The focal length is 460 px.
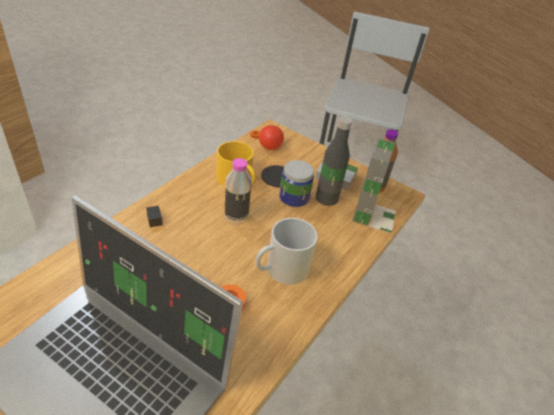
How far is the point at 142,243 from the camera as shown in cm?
69.4

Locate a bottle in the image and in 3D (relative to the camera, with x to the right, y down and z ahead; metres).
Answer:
[237,194], at (-0.086, -0.029, 0.991)

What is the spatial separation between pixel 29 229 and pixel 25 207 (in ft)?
0.427

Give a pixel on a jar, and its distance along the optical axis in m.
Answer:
(296,183), 1.069 m

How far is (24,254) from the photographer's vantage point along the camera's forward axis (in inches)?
82.95

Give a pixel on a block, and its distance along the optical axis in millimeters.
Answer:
[154,216], 1011 millimeters

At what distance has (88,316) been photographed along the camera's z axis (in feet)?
2.704

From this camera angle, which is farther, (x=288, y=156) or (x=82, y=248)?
(x=288, y=156)

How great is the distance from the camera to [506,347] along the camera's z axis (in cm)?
201.6

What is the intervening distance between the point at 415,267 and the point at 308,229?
153.3 cm

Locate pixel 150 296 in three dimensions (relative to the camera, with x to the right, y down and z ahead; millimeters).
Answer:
(-209, 146, 751)

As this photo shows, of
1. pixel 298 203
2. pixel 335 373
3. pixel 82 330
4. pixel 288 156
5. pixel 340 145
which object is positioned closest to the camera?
pixel 82 330

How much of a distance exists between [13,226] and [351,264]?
1732 mm

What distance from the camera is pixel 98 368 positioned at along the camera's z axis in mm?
754

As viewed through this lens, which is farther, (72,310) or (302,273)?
(302,273)

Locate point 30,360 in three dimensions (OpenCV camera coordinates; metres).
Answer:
(-0.406, 0.252, 0.753)

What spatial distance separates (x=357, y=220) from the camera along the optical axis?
1.098 meters

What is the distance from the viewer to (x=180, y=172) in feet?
8.765

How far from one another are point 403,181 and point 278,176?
1.826m

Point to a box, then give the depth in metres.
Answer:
(373, 181), 1.015 metres

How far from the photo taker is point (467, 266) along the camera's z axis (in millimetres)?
2355
